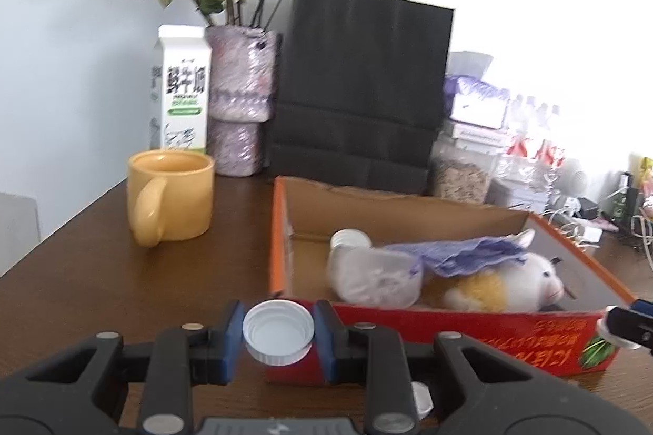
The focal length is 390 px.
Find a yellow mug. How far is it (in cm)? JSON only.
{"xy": [171, 204], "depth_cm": 38.3}
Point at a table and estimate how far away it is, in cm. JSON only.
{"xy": [71, 283], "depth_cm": 30.8}
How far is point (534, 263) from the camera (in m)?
0.279
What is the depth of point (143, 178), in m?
0.373
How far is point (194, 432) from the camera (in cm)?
5.8
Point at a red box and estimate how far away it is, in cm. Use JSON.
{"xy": [545, 338], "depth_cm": 22.3}
